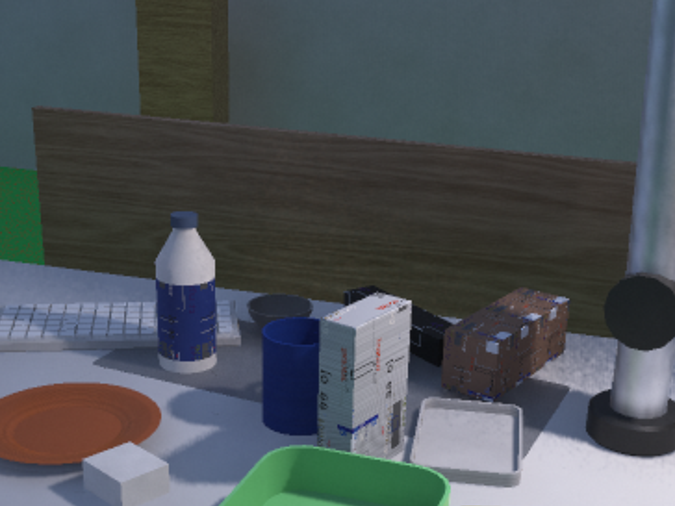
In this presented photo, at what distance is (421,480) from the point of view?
0.966 m

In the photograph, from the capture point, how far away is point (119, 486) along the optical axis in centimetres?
96.5

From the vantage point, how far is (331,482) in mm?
1000

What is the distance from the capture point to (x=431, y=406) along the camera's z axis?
118.6 centimetres

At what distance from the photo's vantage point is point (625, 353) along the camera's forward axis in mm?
1096

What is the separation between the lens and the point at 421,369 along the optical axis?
1.296m

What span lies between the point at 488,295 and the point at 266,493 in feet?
2.453

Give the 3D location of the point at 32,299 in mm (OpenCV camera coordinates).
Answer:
(-410, 64, 1490)

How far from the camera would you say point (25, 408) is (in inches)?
45.23

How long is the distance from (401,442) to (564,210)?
0.617 metres

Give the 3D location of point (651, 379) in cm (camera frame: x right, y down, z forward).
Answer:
(31.9, 12.7, 109.0)

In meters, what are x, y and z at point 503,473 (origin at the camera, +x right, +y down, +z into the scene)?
(0.159, 0.211, 1.025)

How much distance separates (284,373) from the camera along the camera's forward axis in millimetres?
1105

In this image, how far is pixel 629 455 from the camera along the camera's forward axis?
109.8 cm
